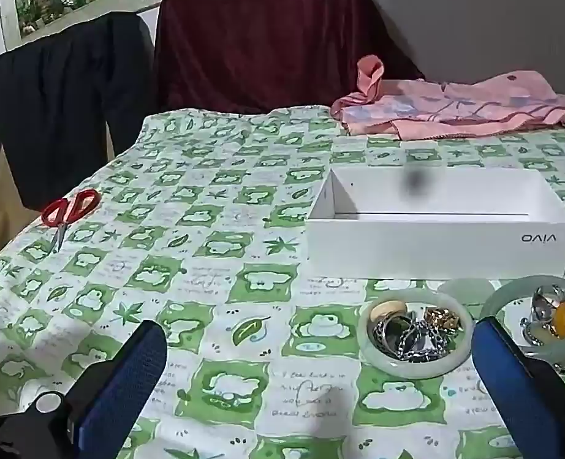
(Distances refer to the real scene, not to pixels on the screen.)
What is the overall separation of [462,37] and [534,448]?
0.930 meters

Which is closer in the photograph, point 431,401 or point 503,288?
point 431,401

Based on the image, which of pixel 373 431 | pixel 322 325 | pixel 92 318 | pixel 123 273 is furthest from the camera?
pixel 123 273

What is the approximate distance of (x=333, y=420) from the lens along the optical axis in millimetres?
164

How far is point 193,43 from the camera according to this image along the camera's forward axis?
69.3cm

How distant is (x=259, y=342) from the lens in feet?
0.719

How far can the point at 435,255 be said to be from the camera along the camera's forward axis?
23.3 centimetres

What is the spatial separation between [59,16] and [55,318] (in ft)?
3.602

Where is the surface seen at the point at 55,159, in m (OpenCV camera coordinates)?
(-0.609, -0.179, 0.861)

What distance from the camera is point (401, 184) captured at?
1.033 ft

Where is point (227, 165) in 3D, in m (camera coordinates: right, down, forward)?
(-0.075, -0.085, 0.496)

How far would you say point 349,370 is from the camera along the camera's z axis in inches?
7.50

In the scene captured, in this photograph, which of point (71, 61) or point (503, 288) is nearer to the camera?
point (503, 288)

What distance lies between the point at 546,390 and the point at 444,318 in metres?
0.146

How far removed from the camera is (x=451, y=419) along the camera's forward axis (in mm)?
149

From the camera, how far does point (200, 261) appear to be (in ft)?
0.991

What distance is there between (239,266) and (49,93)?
0.870 m

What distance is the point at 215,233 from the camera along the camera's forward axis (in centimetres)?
33.9

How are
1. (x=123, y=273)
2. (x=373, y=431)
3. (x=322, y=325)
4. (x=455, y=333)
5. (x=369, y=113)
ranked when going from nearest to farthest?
(x=373, y=431) < (x=455, y=333) < (x=322, y=325) < (x=123, y=273) < (x=369, y=113)

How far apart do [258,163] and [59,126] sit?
0.686 metres

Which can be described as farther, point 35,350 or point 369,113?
point 369,113

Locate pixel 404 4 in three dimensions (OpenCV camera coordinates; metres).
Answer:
(0.275, -0.530, 0.739)

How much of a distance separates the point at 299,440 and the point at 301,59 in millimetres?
657
